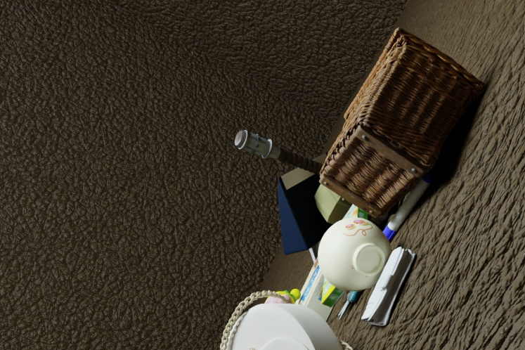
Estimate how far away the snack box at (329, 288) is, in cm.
118.6
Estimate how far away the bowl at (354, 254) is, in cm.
98.7
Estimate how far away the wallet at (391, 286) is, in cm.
92.7
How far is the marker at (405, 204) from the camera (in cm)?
105.9
